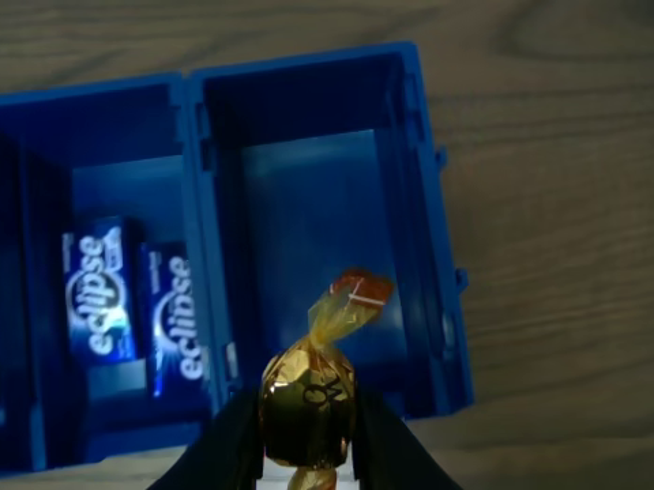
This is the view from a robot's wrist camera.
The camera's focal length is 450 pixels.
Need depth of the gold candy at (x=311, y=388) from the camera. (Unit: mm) Depth: 87 mm.
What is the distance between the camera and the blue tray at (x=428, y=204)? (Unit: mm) Maybe 183 mm.
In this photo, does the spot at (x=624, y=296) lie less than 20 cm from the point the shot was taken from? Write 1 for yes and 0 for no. 0
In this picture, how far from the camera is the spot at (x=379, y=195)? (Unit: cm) Somewhere near 26.3 cm.
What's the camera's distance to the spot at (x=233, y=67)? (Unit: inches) Maybe 7.5 in.
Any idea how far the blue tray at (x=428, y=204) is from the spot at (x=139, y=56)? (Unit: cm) Best guess: 20.8 cm.
